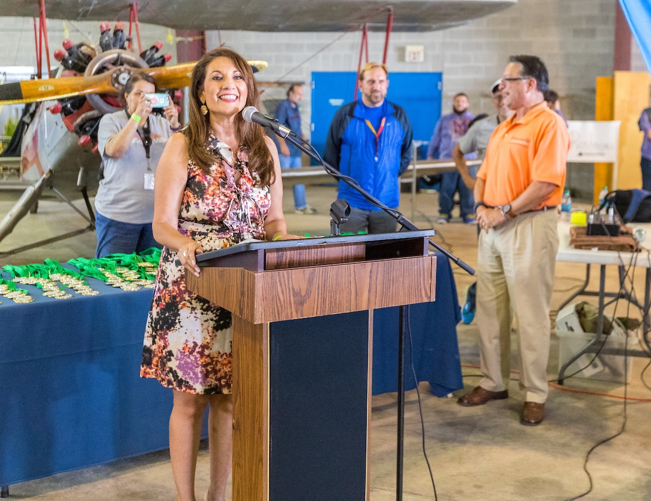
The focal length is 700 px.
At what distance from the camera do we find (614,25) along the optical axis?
11.6m

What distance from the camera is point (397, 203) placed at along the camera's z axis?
4.09 m

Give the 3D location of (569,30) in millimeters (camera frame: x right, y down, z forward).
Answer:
(4136, -3726, 11797)

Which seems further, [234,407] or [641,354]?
[641,354]

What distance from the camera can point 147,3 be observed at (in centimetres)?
500

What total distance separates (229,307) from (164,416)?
125cm

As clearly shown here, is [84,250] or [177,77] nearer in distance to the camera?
[177,77]

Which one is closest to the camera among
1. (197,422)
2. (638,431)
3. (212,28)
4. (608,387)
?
(197,422)

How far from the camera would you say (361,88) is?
395 centimetres

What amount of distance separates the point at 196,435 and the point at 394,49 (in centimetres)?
1138

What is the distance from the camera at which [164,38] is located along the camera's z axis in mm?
5629

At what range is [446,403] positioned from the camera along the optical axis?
335cm

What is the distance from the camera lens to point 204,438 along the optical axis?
2.75m

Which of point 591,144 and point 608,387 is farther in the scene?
point 591,144

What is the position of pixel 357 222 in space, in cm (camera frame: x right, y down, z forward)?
(18, -16, 385)

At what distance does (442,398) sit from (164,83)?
2.66m

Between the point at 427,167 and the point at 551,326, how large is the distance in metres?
3.06

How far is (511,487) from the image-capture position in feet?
8.23

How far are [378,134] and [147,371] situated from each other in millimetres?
2400

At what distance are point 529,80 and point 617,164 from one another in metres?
8.62

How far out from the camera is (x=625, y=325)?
12.9 ft

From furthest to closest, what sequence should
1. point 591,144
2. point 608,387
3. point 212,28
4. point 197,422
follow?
point 591,144 > point 212,28 > point 608,387 > point 197,422

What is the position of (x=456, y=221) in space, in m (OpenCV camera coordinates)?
(1.72, -0.38, 9.12)
